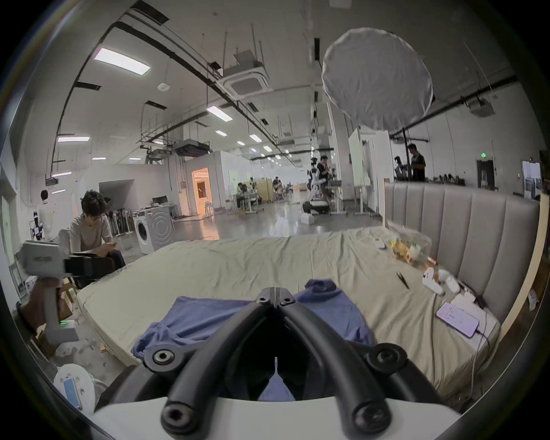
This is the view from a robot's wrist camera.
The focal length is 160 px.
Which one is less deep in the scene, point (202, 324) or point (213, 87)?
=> Point (202, 324)
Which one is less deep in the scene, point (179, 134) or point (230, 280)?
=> Point (230, 280)
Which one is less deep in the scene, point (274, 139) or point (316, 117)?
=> Point (316, 117)
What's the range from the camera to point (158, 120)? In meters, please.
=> 5.56 m
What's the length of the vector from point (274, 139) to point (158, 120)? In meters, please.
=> 6.05 m
